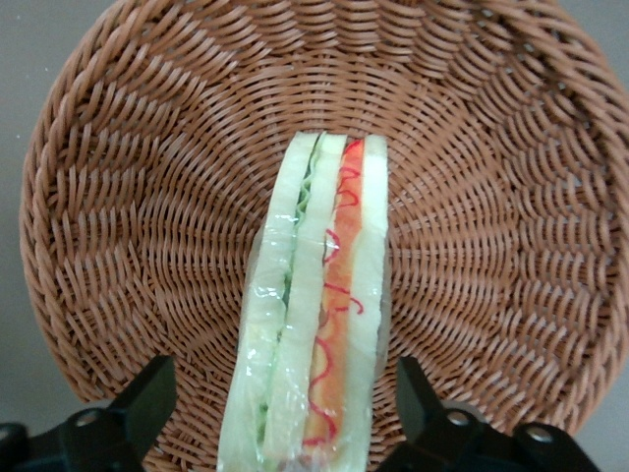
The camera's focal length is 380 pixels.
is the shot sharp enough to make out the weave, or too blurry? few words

Sharp enough, weave is clear

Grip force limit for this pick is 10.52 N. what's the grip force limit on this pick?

The grip force limit is 10.52 N.

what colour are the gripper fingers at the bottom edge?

Black

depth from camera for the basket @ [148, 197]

Around 0.22 m

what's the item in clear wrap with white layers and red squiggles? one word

Sandwich

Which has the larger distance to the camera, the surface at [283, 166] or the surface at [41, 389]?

The surface at [41, 389]

